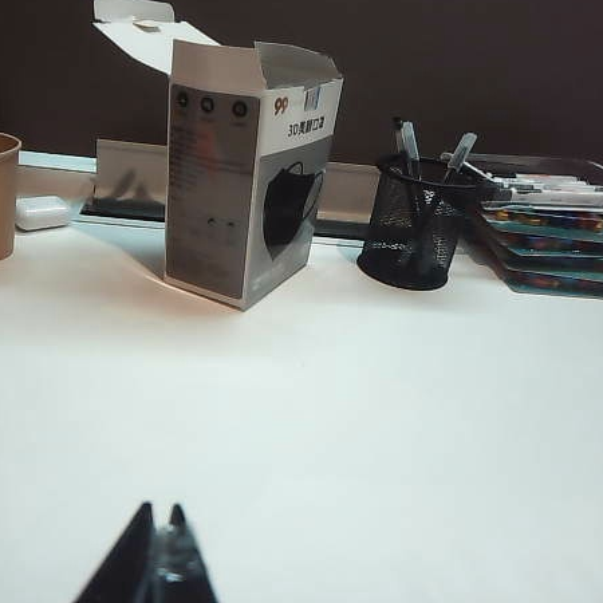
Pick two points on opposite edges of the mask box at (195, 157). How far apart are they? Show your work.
Real span ≈ 19.3 cm
Edge pixels: (170, 283), (218, 44)
Apparent span = √((218 - 170)² + (283 - 44)²) = 244 px
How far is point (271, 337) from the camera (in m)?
0.45
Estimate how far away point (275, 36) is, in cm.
65.3
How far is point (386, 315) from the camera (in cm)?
49.8
